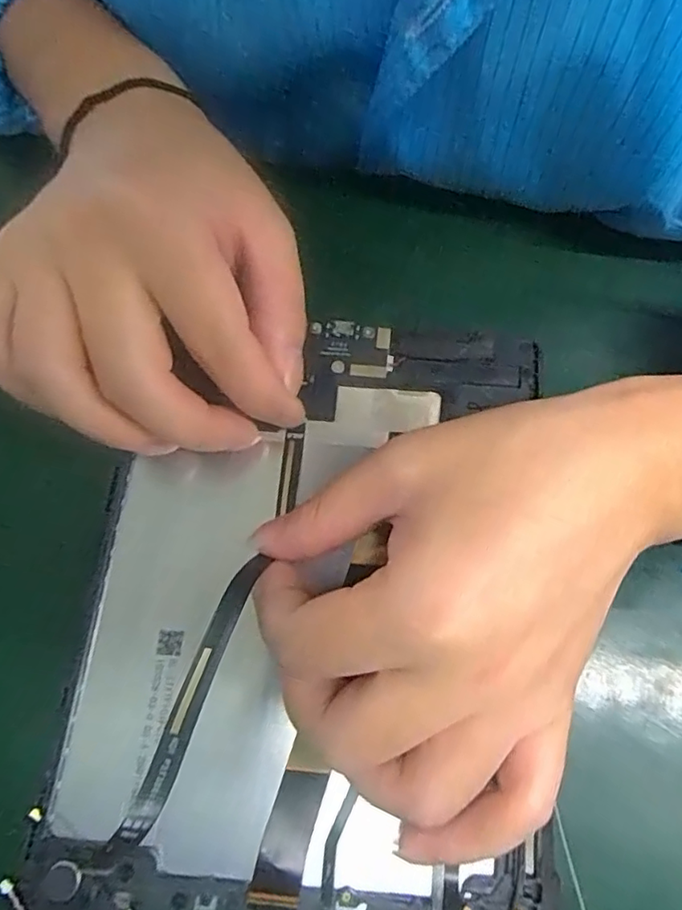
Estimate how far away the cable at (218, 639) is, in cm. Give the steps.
Edge pixels: (303, 434), (120, 853)
Actual size: about 13.1 cm
Apparent size = sqrt((303 - 120)^2 + (853 - 434)^2) = 457 px
Focal length: about 580 px
Depth = focal length * actual size / apparent size = 580 * 13.1 / 457 = 16.6 cm
